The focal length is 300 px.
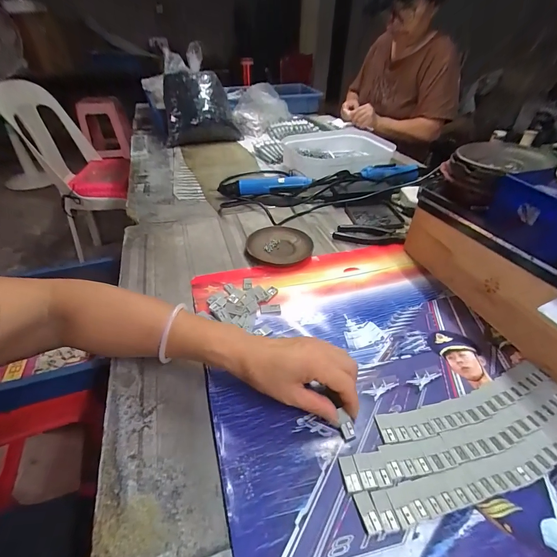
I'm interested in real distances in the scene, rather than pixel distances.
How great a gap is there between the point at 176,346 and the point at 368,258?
0.362 metres

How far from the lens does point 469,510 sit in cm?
25.3

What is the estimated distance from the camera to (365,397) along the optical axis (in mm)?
333

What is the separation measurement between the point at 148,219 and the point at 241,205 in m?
0.195

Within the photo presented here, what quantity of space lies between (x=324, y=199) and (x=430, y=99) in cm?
71.9

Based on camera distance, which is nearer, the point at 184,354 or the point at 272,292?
the point at 184,354

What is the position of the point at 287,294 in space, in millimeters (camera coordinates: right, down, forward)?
(14, 24, 452)

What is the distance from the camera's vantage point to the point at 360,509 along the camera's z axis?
0.251 metres

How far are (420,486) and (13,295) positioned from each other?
0.408m

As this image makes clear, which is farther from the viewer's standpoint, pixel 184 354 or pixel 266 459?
pixel 184 354

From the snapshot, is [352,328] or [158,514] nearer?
[158,514]

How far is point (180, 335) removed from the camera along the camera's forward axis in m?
0.307

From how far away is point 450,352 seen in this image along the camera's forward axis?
38.1 centimetres

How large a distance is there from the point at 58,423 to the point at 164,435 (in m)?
0.374

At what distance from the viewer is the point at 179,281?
0.480 meters

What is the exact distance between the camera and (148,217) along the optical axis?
0.627m

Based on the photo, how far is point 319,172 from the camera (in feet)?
2.420

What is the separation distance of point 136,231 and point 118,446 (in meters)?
0.400

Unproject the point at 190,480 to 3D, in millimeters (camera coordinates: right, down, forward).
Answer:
(-77, 177, 264)

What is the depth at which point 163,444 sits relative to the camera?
0.287m

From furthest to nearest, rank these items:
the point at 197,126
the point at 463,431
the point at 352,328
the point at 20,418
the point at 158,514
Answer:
the point at 197,126 > the point at 20,418 > the point at 352,328 > the point at 463,431 > the point at 158,514

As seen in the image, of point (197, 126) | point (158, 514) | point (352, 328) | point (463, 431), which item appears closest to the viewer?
point (158, 514)

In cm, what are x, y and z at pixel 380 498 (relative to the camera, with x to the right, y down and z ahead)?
(8.7, 18.7, 25.7)
